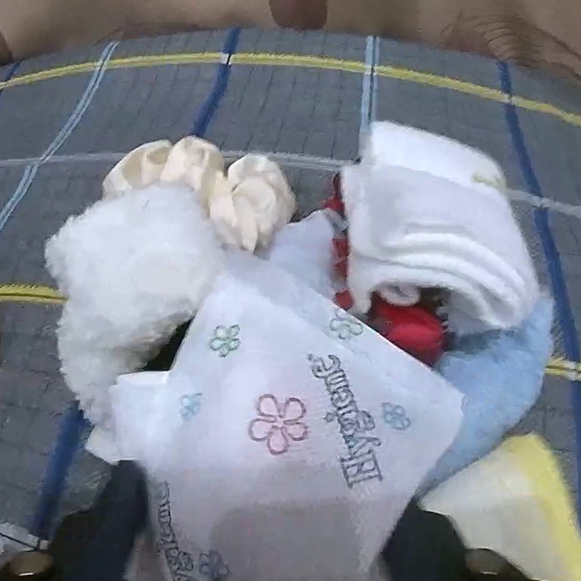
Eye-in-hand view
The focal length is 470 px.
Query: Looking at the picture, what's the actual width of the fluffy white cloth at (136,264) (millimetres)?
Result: 65 mm
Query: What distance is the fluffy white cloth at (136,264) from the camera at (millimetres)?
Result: 124 mm
